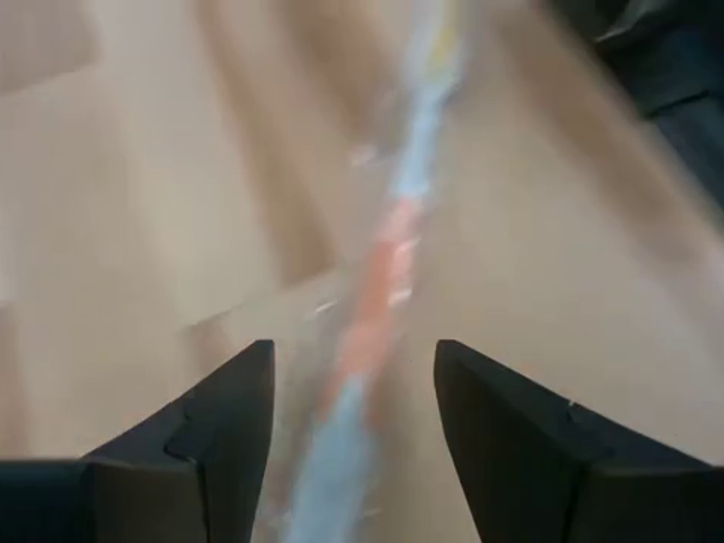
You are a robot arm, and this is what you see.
Can you tell me which is farther away, the surface at (462, 352) or the surface at (465, 35)? Reply in plain English. -> The surface at (465, 35) is further.
Where along the depth axis is the surface at (3, 365), counting from the camera? Give it in cm. Reply in plain English. -> That's 11.9 centimetres.
Estimate the camera's range to the orange toothbrush at (379, 285). Give it in cm. Reply in plain English. -> Looks like 13.0 centimetres.
